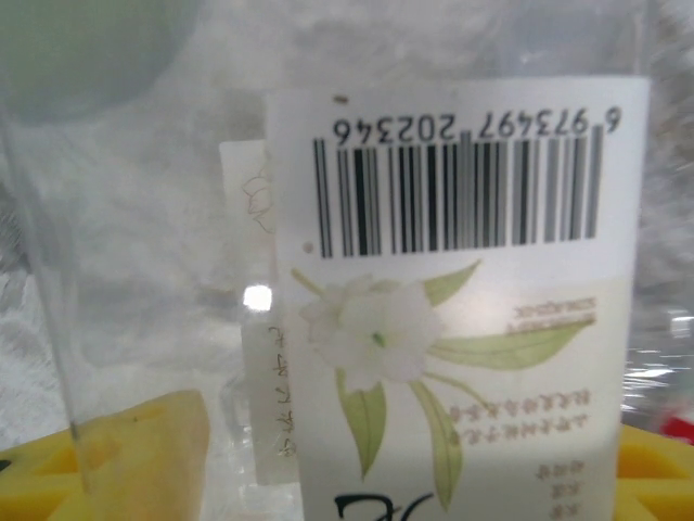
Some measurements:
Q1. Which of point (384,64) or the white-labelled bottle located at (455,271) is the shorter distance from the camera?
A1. white-labelled bottle located at (455,271)

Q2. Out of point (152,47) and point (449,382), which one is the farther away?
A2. point (152,47)

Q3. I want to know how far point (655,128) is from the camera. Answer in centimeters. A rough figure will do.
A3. 26

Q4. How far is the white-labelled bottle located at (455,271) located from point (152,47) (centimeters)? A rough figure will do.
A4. 25

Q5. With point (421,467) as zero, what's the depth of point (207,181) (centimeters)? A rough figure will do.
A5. 20

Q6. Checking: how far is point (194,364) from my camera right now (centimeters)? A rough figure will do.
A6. 23

